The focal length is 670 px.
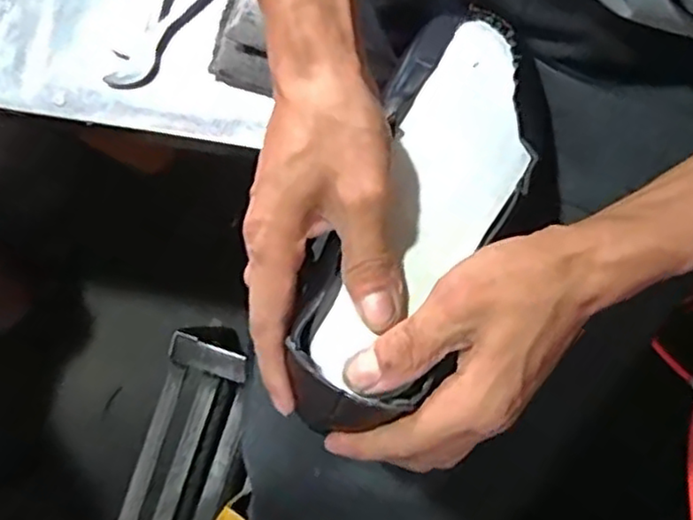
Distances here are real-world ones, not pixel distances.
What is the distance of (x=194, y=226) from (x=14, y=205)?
34.0cm

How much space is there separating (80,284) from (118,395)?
22.9cm

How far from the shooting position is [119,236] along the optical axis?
1422 millimetres

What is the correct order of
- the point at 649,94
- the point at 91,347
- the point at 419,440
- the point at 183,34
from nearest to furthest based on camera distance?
1. the point at 419,440
2. the point at 649,94
3. the point at 183,34
4. the point at 91,347

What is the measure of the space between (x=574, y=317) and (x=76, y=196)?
1.257 meters

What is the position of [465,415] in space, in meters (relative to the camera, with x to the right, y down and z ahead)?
(0.053, 0.069, 0.296)

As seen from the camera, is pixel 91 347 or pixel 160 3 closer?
pixel 160 3

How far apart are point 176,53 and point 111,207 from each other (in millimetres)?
857

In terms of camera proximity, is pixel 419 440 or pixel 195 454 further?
pixel 195 454

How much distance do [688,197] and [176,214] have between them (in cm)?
127.8

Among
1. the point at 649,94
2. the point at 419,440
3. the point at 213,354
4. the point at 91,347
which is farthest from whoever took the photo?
the point at 91,347

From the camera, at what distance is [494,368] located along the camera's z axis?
0.291 meters

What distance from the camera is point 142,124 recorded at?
2.058 ft

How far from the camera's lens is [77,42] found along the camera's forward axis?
0.639 meters

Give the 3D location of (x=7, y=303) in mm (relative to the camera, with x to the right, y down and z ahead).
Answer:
(-613, 79, 1297)

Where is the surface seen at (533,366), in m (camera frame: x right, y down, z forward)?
(0.084, 0.048, 0.296)

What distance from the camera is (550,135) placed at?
42.6cm

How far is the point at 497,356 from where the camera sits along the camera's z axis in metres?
0.290

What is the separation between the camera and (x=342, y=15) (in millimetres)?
318

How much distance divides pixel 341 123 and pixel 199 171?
1.231m

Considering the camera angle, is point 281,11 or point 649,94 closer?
point 281,11

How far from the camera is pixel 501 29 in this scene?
418mm

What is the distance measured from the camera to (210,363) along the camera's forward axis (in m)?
1.048
